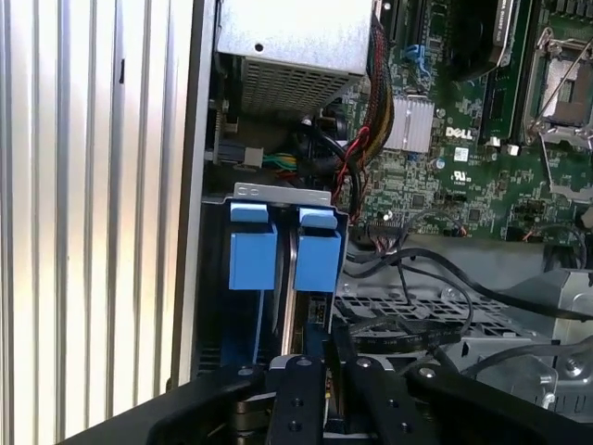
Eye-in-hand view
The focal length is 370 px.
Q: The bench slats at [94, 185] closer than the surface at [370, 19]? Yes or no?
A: no
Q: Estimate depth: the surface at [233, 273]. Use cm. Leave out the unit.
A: 16.3
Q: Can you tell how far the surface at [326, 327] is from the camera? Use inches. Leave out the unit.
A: 7.2
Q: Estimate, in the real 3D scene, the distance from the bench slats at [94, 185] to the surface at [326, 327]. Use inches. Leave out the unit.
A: 8.7
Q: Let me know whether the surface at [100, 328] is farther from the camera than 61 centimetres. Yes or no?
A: no
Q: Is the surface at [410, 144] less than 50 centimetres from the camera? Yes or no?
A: yes
